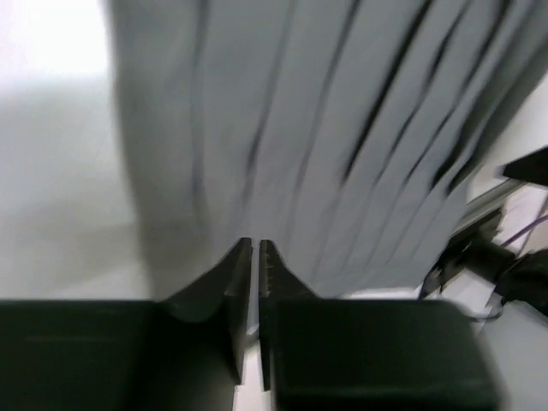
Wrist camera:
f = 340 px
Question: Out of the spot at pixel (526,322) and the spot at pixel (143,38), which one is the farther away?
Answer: the spot at pixel (526,322)

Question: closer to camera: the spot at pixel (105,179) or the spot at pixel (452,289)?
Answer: the spot at pixel (105,179)

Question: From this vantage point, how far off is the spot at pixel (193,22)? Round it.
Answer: 0.16m

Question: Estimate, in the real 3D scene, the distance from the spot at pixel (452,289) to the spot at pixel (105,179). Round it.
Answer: 0.60m

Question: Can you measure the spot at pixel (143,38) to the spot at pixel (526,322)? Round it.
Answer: 0.98m

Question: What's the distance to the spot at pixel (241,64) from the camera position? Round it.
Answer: 0.19m

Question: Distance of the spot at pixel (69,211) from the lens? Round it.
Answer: 0.17m

